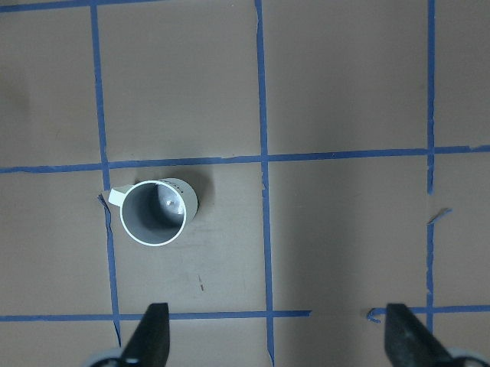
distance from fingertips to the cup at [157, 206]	41 centimeters
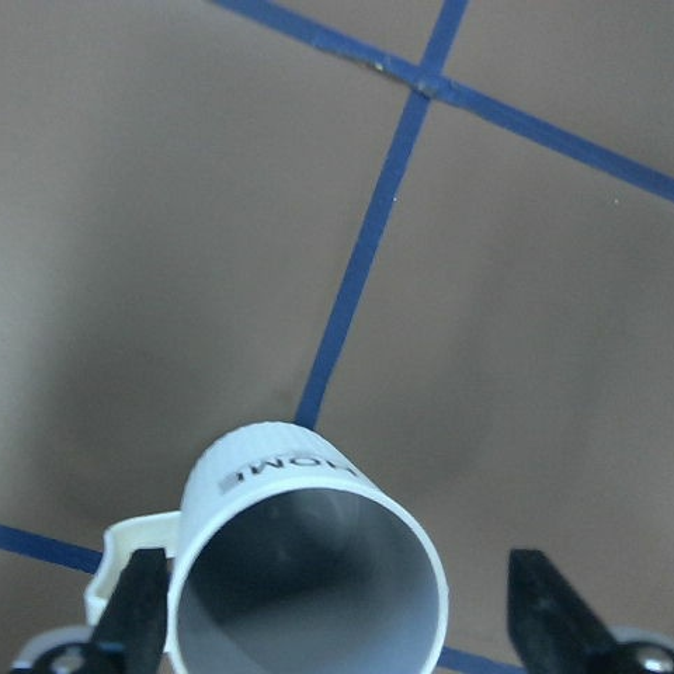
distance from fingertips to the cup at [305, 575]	14 centimeters
